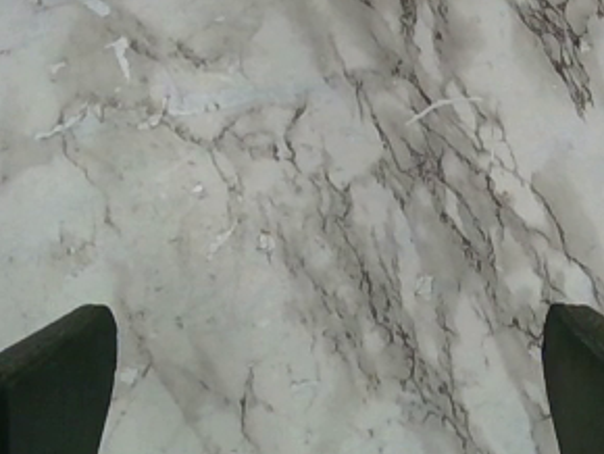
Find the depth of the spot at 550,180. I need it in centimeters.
About 37cm from the camera.
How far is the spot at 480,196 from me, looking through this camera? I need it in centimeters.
Roughly 36cm.
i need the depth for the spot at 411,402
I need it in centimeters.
Around 33cm.
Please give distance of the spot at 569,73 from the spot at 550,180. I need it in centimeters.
Close to 6cm.
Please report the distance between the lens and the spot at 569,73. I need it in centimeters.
About 38cm.
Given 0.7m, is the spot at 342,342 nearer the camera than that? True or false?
true
